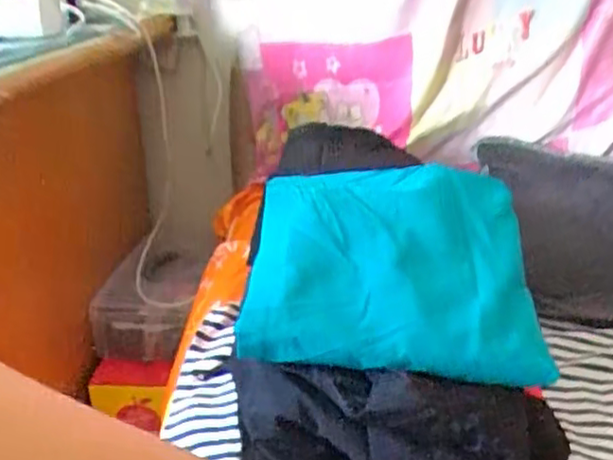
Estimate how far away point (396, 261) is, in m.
0.60
